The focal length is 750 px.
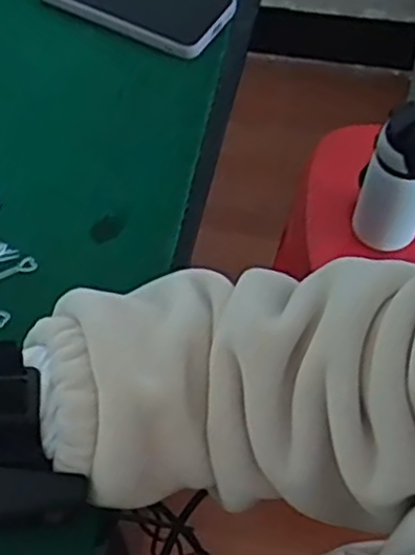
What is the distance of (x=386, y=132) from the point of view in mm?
788

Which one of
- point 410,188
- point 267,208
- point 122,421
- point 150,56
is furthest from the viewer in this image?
point 267,208

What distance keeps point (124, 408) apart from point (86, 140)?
1.206ft

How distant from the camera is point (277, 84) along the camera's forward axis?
62.70 inches

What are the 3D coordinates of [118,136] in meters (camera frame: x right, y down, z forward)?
(-0.078, -0.120, 0.666)

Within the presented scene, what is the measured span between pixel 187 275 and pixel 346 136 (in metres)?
0.559

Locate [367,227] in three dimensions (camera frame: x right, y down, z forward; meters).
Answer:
(0.176, -0.053, 0.860)

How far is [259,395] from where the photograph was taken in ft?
1.158

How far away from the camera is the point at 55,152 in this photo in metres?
0.692

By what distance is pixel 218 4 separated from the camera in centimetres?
64.2

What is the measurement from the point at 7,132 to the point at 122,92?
126mm

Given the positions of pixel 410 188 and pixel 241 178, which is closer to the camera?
pixel 410 188

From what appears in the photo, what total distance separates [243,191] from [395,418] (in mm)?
1176

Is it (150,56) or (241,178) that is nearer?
(150,56)

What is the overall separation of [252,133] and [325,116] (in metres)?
0.170

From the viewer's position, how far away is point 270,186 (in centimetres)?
150.0

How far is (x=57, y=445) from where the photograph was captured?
37.5 centimetres

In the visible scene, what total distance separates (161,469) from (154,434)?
0.88 inches

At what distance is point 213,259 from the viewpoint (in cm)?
137.6

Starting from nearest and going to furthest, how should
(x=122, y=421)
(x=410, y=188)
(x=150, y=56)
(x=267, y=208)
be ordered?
1. (x=122, y=421)
2. (x=150, y=56)
3. (x=410, y=188)
4. (x=267, y=208)

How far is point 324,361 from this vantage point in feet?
1.122

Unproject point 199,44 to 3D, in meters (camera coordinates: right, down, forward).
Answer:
(-0.008, -0.179, 0.614)

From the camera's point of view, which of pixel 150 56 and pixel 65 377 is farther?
pixel 150 56
